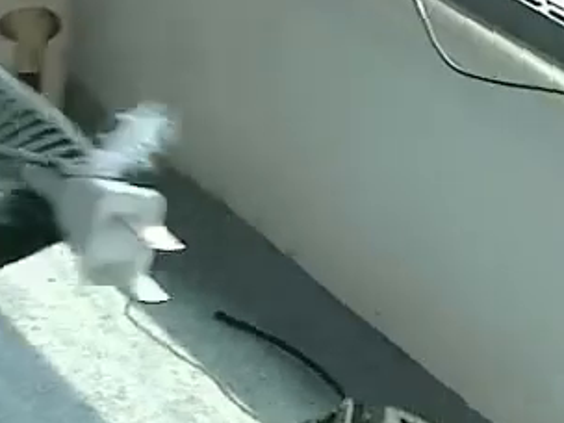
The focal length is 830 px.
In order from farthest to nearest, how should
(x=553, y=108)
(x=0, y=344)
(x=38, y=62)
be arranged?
(x=38, y=62), (x=0, y=344), (x=553, y=108)

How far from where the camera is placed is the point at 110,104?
80.5 centimetres

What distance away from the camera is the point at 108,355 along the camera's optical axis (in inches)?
22.42

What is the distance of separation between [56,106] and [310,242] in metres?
0.233

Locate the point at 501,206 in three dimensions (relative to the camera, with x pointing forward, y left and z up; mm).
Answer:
(550, -147, 4)

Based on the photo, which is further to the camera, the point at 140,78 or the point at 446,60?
the point at 140,78

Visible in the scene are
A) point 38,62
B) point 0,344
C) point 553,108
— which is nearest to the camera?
point 553,108

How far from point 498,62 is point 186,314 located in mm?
283

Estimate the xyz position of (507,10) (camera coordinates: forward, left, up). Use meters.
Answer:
(0.504, -0.137, 0.124)

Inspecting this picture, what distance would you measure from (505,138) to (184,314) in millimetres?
260

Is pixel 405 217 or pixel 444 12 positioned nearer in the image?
pixel 444 12

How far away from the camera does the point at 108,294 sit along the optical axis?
2.022 ft

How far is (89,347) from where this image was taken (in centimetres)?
57.2

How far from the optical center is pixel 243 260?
681 mm

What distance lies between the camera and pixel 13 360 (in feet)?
1.804

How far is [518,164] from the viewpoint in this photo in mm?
531

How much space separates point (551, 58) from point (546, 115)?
0.115 ft

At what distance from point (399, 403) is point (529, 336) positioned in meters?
0.106

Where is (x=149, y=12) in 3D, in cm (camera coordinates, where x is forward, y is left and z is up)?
(73.8, 10.7, 16.5)

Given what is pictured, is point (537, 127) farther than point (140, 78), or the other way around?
point (140, 78)

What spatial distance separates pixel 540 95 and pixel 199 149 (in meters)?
0.334

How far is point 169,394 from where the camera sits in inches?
21.82

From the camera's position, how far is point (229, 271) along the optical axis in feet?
2.183
